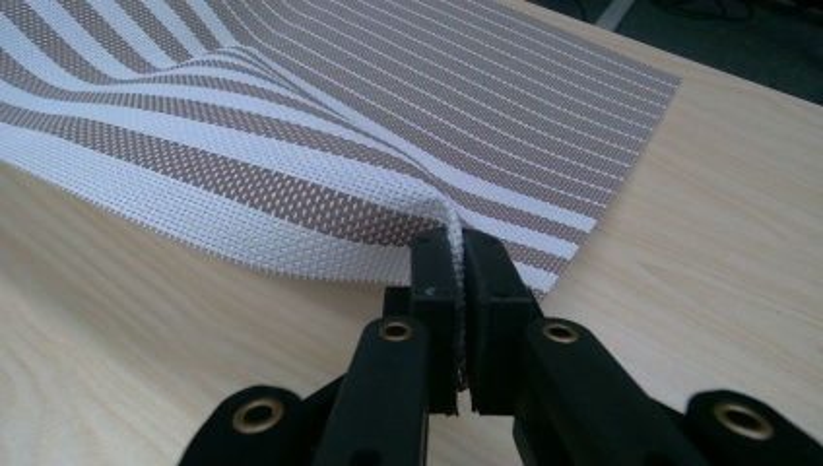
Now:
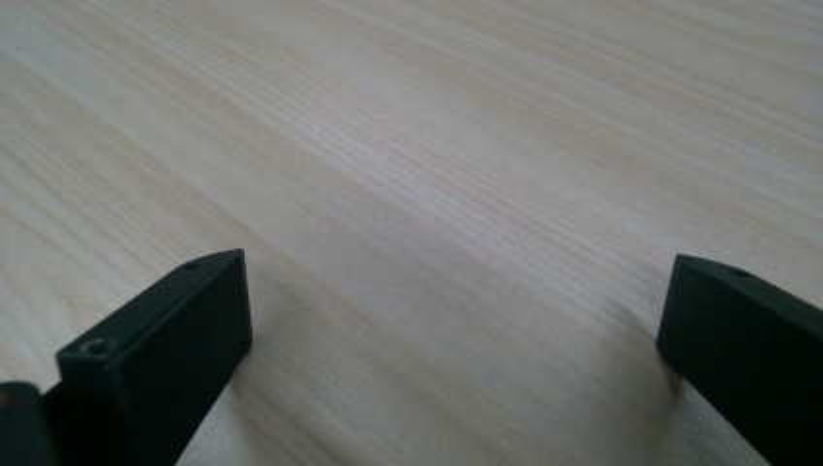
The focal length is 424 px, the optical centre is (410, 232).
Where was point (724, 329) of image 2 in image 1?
on the gripper
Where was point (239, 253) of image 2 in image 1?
on the gripper
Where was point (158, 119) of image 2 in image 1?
out of view
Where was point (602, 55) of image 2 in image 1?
out of view
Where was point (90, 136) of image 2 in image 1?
out of view
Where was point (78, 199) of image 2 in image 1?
out of view
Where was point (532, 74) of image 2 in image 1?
out of view
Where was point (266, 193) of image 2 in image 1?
out of view
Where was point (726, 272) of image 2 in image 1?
on the gripper
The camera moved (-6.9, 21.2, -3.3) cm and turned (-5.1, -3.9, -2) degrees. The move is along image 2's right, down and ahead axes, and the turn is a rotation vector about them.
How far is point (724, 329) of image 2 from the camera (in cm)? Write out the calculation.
Same point in image 1: it moves with the camera, so can't triangulate
Estimated depth ≈ 6.8 cm
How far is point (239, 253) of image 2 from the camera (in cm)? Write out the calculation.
Same point in image 1: it moves with the camera, so can't triangulate
Estimated depth ≈ 7.9 cm
